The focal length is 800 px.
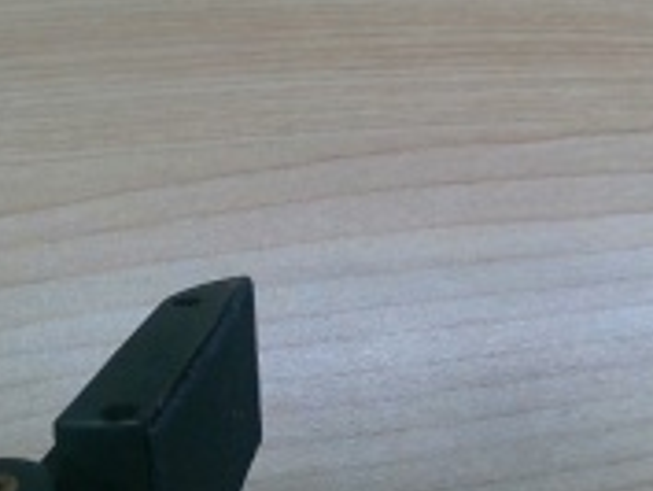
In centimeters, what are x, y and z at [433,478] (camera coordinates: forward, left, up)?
(12.3, -1.7, -3.7)

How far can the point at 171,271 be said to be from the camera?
144 mm

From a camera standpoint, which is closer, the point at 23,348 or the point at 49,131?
the point at 23,348

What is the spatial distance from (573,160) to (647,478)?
62 mm

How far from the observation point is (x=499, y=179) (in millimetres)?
152

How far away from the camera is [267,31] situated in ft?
0.565

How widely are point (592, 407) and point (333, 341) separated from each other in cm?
4.5

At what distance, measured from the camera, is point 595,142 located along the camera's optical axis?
0.155 meters

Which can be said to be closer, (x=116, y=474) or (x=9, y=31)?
(x=116, y=474)

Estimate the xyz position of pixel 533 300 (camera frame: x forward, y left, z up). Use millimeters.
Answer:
(138, -37, -10)

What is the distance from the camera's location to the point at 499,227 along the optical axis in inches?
5.76

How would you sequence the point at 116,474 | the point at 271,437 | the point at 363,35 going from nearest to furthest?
the point at 116,474, the point at 271,437, the point at 363,35

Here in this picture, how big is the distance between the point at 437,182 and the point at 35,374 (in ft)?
0.254

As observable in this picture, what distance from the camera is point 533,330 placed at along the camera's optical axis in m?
0.135

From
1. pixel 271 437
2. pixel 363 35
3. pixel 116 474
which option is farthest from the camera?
pixel 363 35

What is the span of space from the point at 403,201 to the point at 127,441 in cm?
8.9

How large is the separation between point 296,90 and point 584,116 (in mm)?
58

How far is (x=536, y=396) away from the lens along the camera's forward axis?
0.424ft

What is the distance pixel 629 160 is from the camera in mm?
153

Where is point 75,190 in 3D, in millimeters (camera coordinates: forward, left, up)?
(153, 45, 10)

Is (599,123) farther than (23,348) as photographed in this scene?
Yes

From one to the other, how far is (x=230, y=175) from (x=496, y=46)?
0.063 meters

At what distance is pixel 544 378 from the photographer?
13.1 centimetres
